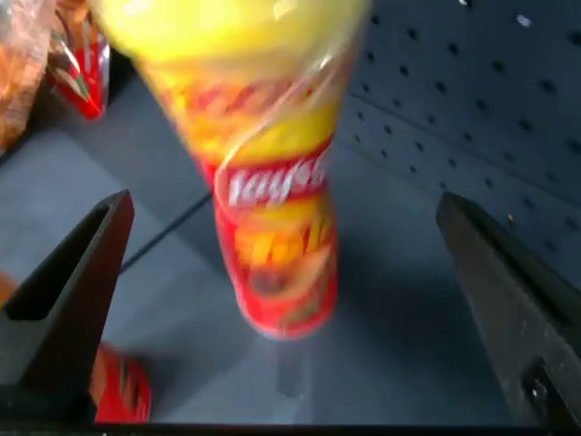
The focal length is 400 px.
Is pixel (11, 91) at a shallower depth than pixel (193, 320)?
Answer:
No.
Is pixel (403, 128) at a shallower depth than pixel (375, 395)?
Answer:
No.
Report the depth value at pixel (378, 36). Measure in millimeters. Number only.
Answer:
255
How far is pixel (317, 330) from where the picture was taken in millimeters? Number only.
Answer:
254
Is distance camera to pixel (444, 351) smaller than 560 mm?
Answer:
Yes.
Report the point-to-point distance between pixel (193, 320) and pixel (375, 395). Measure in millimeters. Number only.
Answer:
120
